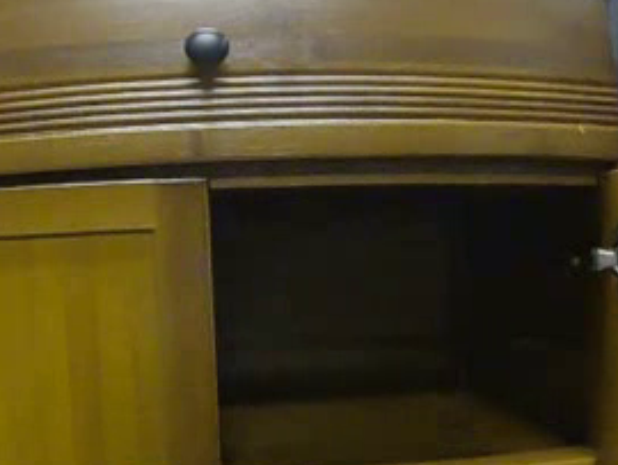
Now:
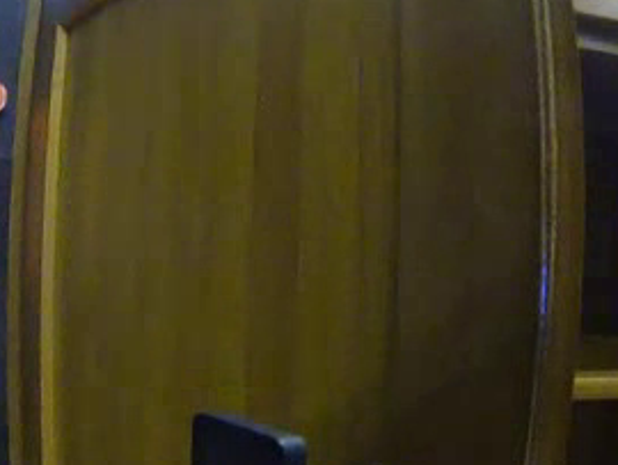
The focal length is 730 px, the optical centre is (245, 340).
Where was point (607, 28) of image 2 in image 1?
[264, 165]
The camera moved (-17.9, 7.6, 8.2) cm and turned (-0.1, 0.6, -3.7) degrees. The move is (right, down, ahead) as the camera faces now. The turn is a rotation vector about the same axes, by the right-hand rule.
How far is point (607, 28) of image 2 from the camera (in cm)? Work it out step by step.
Match in image 1: (264, 165)
Lens distortion: too large to triangulate
Estimated depth ~ 32.9 cm
